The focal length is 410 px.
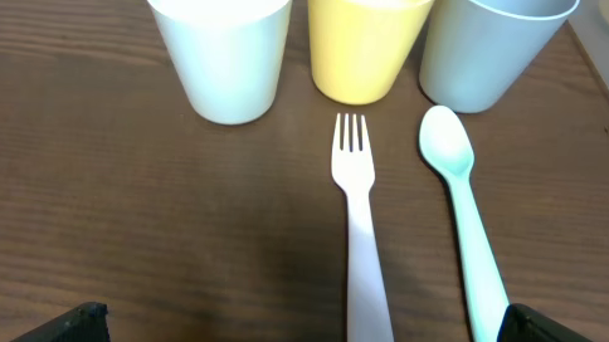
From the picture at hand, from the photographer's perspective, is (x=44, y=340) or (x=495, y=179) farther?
(x=495, y=179)

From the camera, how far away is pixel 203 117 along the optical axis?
26.8 centimetres

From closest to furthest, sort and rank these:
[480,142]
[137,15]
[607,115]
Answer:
[480,142]
[607,115]
[137,15]

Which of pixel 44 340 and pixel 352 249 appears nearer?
pixel 44 340

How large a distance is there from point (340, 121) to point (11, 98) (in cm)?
21.8

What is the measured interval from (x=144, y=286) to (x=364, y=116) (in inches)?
6.80

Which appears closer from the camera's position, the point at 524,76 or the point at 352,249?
the point at 352,249

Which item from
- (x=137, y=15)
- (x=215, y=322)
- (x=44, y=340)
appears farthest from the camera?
(x=137, y=15)

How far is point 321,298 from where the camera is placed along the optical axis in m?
0.204

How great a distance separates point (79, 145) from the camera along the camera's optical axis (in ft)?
0.813

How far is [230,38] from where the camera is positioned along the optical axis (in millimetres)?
201

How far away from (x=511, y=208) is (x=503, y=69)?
0.083 metres

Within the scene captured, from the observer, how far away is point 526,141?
0.277 m

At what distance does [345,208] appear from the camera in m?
0.236

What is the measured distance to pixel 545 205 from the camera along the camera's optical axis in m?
0.247

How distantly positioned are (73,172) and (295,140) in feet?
0.438

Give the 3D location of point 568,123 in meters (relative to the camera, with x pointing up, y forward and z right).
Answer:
(0.033, 0.290, 0.186)

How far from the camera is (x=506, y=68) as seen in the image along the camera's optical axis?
247 millimetres

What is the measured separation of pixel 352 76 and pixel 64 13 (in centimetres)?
24.0

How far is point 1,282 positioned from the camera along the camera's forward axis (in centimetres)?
19.6

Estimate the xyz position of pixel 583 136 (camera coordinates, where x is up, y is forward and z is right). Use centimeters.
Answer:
(2.4, 28.3, 19.2)

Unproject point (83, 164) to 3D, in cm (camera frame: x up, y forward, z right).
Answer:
(0.4, 24.0, -13.1)

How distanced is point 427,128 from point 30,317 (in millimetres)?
244
